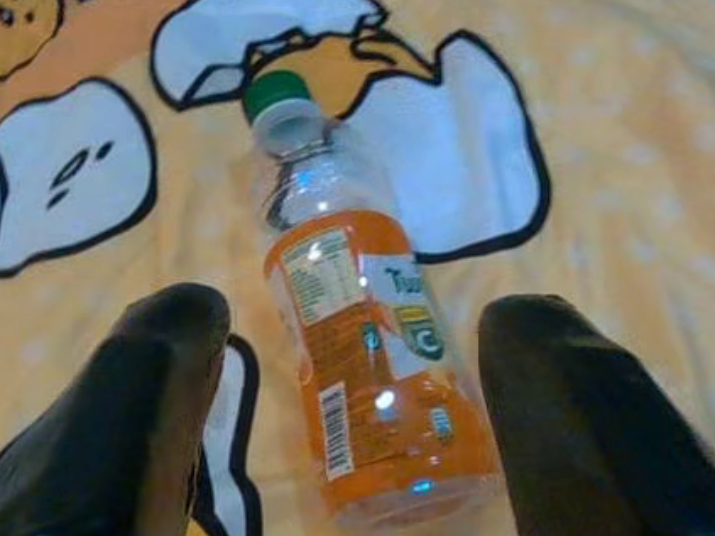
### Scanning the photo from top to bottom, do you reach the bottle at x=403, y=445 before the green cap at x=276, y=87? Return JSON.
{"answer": "no"}

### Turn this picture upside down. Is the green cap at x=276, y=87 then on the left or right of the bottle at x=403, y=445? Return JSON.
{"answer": "right"}

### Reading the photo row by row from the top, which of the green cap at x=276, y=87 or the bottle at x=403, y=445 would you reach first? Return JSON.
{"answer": "the green cap"}

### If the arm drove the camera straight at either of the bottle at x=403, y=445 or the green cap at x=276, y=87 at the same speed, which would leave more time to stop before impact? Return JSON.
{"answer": "the green cap"}

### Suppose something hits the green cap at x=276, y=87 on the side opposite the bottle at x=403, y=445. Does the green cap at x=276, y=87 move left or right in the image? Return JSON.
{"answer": "right"}

